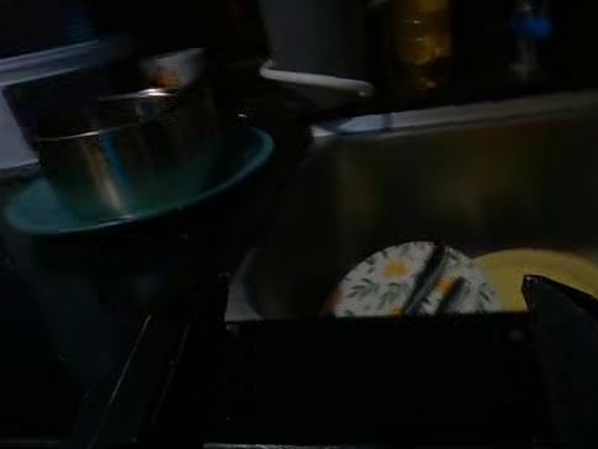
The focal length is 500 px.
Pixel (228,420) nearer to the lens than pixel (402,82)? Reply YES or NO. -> YES
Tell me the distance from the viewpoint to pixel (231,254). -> 13.6 in
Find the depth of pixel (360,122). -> 23.2 in
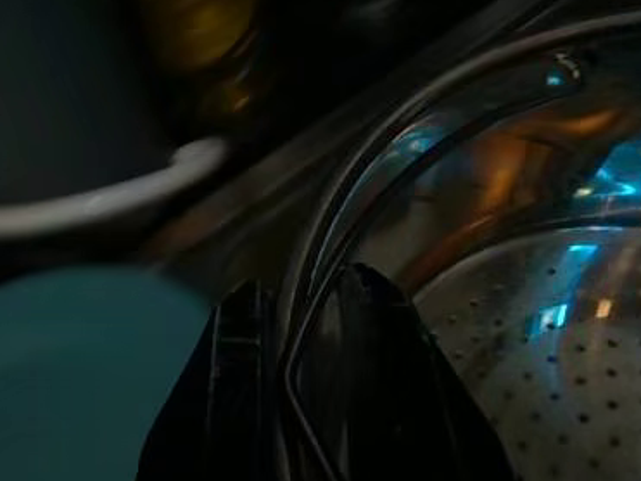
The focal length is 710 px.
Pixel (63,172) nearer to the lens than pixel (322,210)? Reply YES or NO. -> NO
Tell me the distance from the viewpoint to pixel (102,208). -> 12.5 in
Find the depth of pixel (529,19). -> 19.8 in
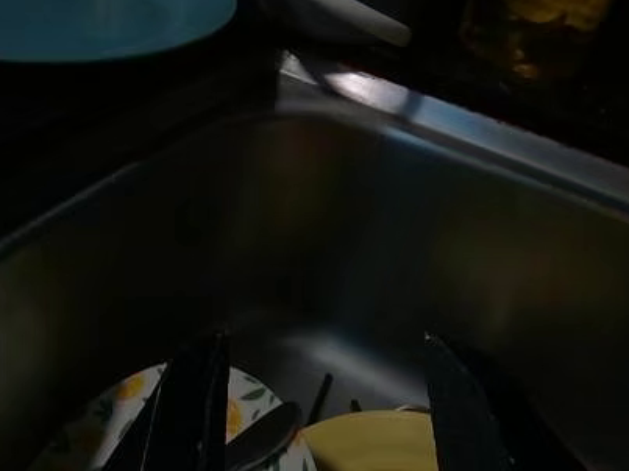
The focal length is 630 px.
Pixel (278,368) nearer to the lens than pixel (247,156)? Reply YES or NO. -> NO
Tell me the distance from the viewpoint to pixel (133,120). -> 12.1 in
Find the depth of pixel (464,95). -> 15.3 in
